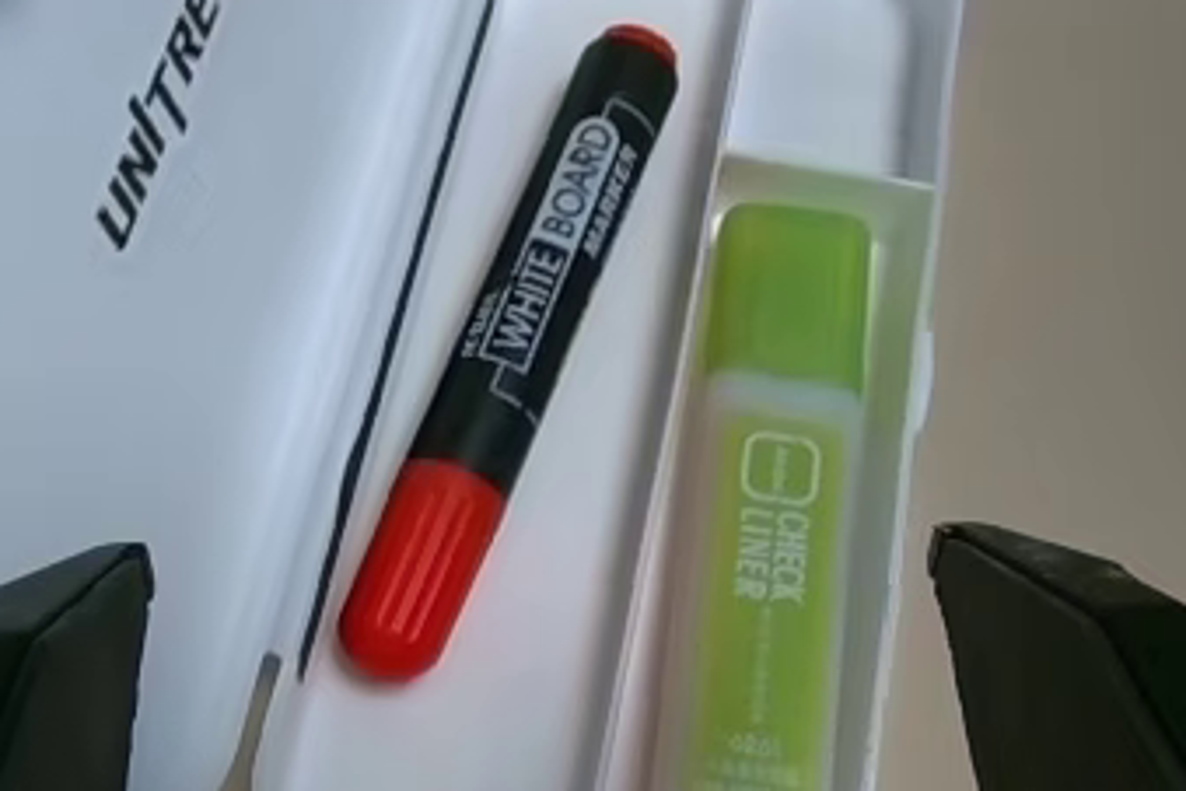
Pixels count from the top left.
For the marker, is its width over 3 cm? Reply YES or NO. -> NO
camera to the marker distance pls -> roughly 20.8 cm
